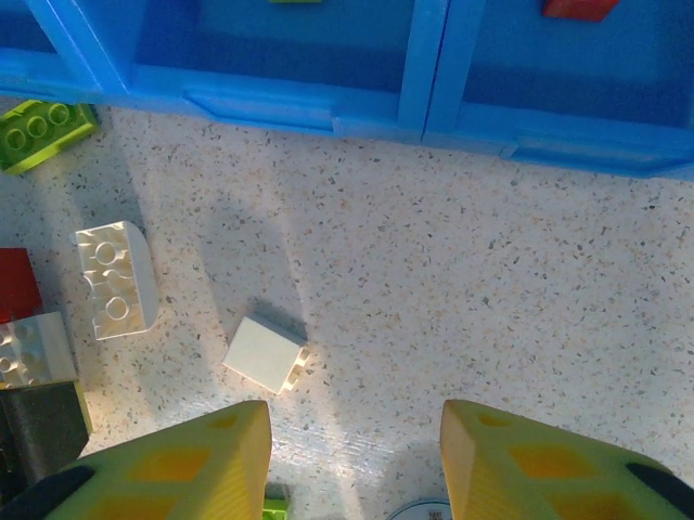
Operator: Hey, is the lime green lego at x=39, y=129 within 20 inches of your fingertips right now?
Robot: yes
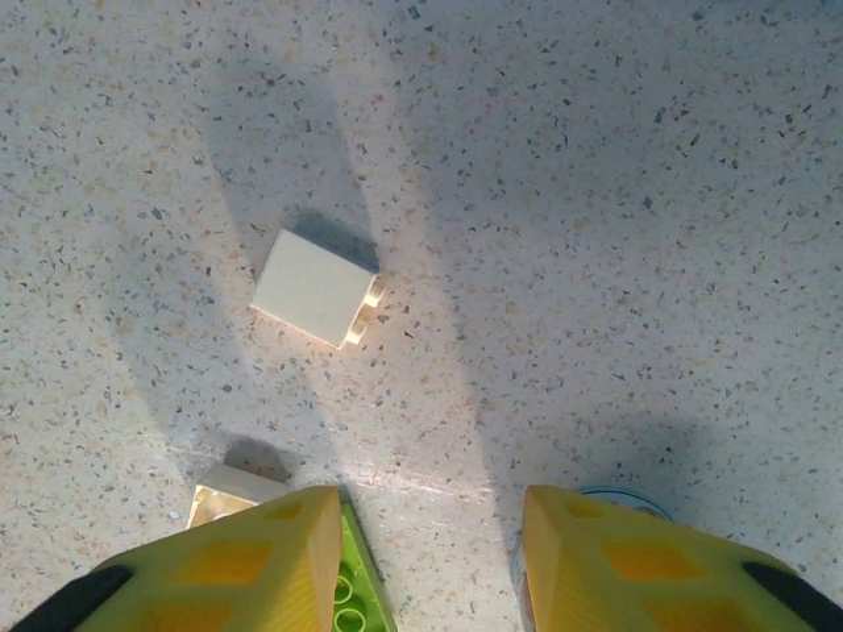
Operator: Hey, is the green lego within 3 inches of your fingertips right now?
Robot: no
